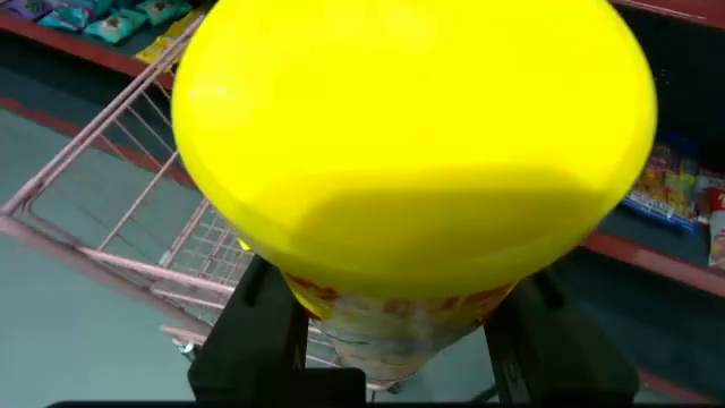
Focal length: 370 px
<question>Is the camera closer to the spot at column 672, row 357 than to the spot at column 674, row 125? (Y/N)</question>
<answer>N</answer>
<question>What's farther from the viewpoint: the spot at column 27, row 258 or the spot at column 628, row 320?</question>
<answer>the spot at column 27, row 258</answer>
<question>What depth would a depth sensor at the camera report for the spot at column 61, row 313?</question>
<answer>about 45.4 inches</answer>
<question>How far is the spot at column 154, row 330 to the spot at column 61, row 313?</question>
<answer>about 12.3 inches</answer>
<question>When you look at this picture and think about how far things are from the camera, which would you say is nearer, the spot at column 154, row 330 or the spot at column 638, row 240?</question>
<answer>the spot at column 638, row 240</answer>
